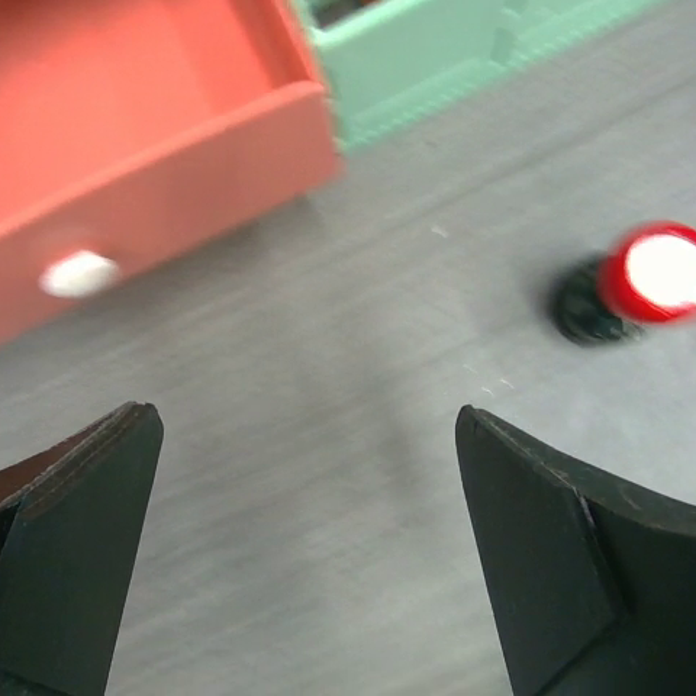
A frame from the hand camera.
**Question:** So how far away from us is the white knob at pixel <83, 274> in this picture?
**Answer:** about 17.7 cm

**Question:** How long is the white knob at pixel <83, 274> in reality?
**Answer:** about 2.5 cm

